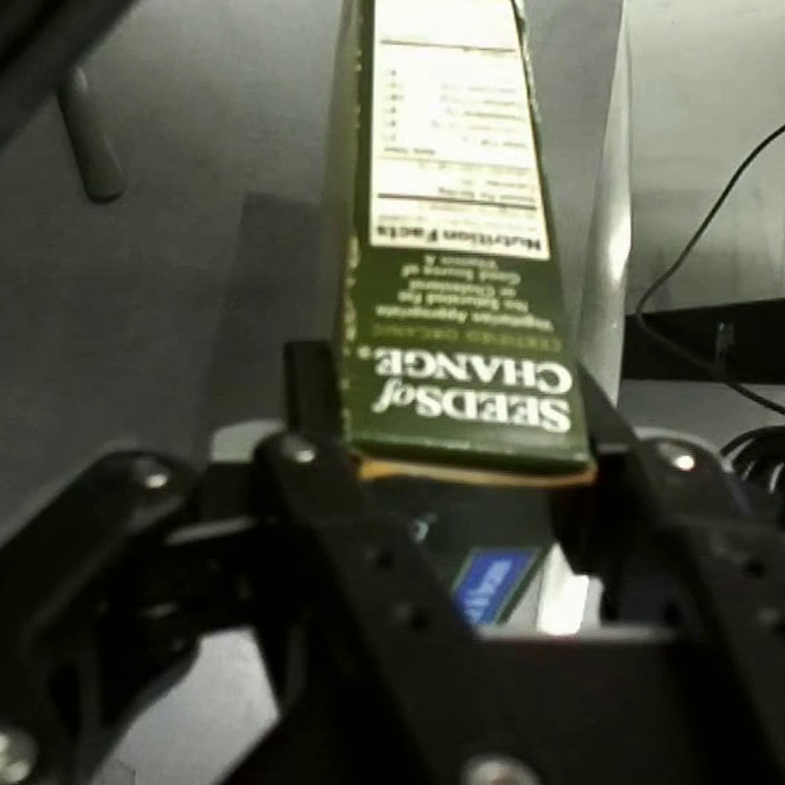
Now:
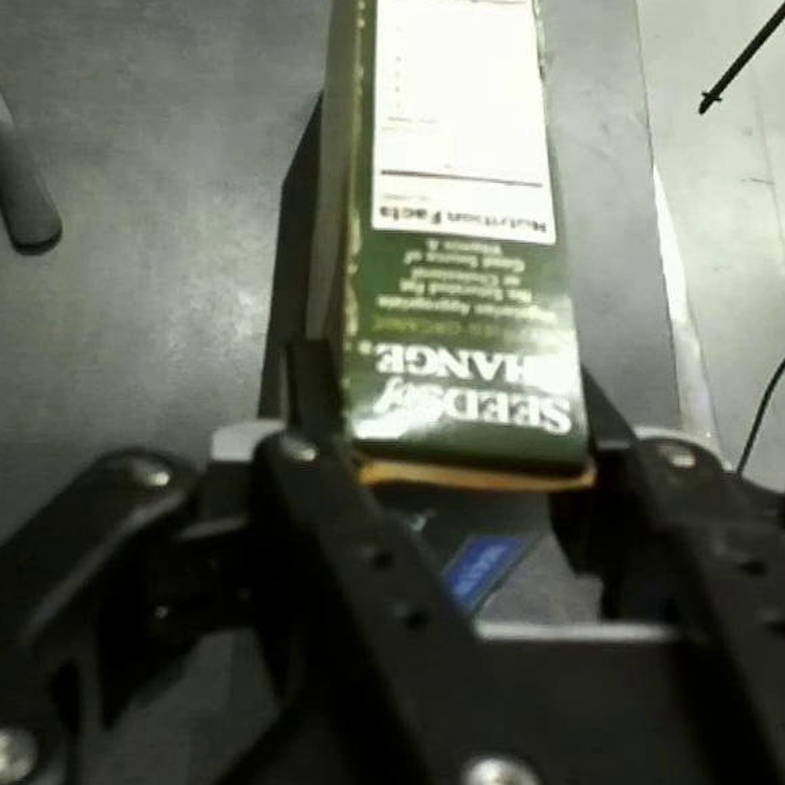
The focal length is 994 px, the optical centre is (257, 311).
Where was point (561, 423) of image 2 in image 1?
moved
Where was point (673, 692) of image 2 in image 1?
on the gripper
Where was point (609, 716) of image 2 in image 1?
on the gripper
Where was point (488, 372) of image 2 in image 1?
moved
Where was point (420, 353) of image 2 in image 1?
moved
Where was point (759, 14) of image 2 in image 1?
out of view
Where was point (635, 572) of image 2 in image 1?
on the gripper
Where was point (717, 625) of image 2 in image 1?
on the gripper
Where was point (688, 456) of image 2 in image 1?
on the gripper
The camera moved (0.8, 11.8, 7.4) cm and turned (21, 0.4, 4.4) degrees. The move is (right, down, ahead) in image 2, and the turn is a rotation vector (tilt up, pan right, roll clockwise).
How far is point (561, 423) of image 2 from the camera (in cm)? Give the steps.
Match in image 1: it moved, so can't triangulate
Depth by eye ~ 14.3 cm
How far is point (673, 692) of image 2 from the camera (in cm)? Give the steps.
Match in image 1: it moves with the camera, so can't triangulate
Depth by eye ~ 8.9 cm
